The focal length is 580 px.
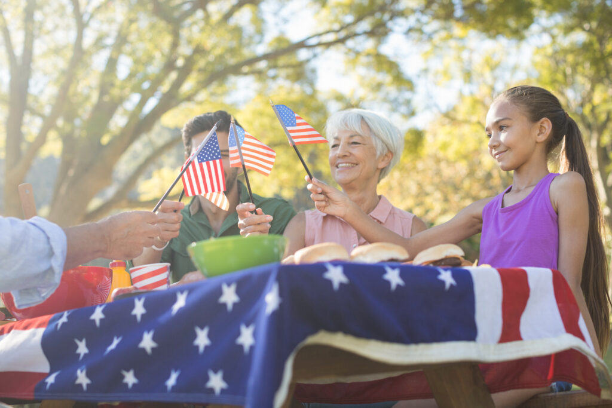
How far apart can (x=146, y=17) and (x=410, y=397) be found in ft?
30.0

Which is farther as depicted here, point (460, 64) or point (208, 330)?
point (460, 64)

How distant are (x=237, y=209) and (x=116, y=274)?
608 millimetres

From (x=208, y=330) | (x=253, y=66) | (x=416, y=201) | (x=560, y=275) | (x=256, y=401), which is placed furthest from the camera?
(x=416, y=201)

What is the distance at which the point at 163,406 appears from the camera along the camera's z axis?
6.90 ft

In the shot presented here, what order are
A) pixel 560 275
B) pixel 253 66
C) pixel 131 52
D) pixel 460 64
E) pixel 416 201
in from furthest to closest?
1. pixel 416 201
2. pixel 460 64
3. pixel 253 66
4. pixel 131 52
5. pixel 560 275

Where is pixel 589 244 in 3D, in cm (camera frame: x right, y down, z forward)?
(117, 17, 242)

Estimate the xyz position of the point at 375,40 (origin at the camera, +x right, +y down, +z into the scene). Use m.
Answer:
(1.45, -3.42, 12.26)

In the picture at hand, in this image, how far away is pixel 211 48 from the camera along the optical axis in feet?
36.9

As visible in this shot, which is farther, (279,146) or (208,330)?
(279,146)

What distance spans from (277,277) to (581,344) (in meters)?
0.90

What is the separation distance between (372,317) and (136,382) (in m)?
0.61

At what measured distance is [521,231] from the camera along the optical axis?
2354mm

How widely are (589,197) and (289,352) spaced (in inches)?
70.3

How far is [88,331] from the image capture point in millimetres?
1574

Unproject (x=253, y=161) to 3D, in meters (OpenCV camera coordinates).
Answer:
(-0.26, -0.21, 2.86)

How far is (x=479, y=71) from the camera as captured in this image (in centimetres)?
1534

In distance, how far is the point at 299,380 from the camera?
165 cm

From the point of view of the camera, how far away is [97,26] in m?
10.2

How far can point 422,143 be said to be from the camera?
1301cm

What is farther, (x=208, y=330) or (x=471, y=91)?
(x=471, y=91)

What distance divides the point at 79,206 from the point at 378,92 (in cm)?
677

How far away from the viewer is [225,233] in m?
3.59
